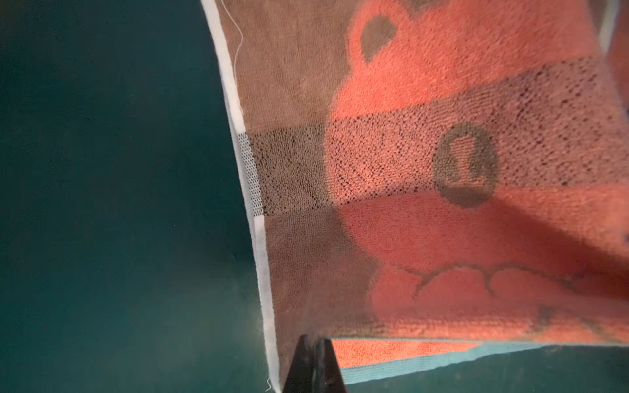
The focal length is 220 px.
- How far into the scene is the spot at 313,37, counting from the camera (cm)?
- about 11.3 cm
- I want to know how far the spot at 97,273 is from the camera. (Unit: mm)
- about 141 mm
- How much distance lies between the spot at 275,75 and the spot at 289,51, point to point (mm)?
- about 13 mm
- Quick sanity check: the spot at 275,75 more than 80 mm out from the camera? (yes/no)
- yes
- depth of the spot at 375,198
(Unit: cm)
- about 12.9 cm
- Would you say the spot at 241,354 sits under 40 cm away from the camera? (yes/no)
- yes
